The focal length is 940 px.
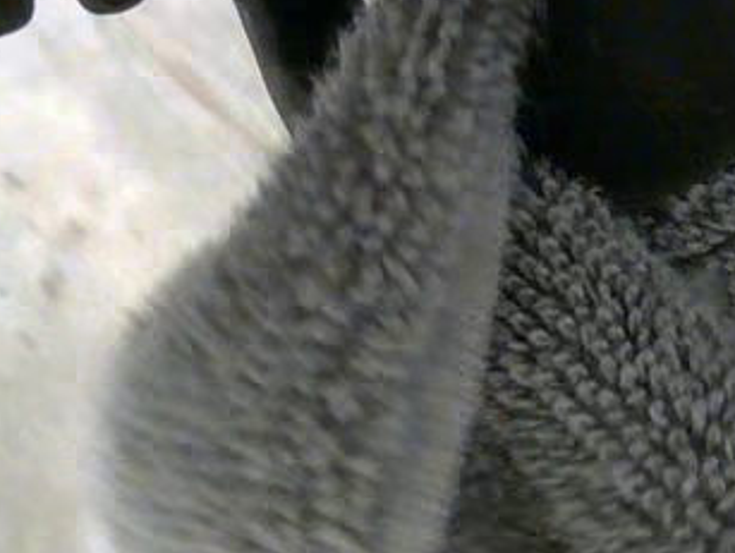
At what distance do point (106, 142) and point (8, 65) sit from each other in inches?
4.20

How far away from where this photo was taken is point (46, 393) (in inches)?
22.76

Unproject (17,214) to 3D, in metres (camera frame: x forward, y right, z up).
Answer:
(0.634, -0.234, 0.042)

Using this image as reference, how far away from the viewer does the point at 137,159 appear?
0.650 m

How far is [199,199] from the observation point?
63.4 cm

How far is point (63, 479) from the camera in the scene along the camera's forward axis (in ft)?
1.817

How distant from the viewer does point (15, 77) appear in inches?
26.98

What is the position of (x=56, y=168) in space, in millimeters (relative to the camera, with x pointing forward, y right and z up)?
(649, -213, 74)

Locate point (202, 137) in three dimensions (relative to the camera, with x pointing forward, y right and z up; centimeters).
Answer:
(65.6, -11.4, 9.7)

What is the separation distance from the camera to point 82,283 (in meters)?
0.610

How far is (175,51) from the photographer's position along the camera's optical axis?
690 mm

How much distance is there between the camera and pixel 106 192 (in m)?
0.639

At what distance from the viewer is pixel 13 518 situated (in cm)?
54.5
